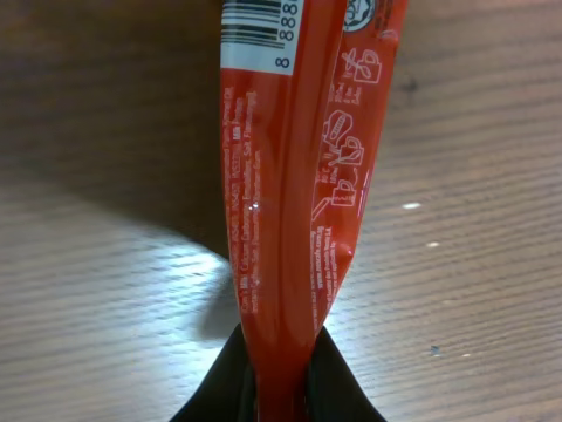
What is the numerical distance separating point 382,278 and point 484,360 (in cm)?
6.8

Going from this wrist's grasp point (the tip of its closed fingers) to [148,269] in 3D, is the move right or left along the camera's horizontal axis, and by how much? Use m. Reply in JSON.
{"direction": "left", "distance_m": 0.038}

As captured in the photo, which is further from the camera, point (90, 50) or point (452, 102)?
point (452, 102)

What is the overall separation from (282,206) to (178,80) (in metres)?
0.04

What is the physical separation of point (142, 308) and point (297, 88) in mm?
82

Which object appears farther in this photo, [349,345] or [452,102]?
[349,345]

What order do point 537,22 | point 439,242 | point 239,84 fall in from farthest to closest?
point 439,242 > point 537,22 > point 239,84

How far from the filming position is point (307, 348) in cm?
7.4

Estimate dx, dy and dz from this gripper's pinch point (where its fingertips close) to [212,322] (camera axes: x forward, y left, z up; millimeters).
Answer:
(26, 22, -2)

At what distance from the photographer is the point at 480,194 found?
0.390ft

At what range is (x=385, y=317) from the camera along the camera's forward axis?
0.13 meters

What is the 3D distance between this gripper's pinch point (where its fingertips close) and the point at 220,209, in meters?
0.04

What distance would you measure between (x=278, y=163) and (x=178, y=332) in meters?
0.08

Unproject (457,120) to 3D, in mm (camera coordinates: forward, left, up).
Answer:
(107, -50, 26)

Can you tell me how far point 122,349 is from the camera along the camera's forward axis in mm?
119

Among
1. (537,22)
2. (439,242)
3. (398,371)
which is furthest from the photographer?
(398,371)

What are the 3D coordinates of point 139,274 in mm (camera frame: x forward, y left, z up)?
(110, 41, -18)

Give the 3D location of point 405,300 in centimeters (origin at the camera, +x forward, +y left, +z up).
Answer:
(13.2, -4.3, -3.1)

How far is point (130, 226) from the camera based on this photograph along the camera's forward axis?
0.338 ft

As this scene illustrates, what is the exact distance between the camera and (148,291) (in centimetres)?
11.2

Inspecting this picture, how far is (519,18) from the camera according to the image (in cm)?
9.8

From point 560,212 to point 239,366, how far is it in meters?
0.12

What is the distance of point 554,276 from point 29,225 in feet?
0.57

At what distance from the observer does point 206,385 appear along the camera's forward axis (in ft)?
0.21

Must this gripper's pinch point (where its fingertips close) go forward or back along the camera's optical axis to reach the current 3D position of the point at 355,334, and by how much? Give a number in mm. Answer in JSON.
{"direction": "forward", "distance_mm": 39}

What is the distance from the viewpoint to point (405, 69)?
99 millimetres
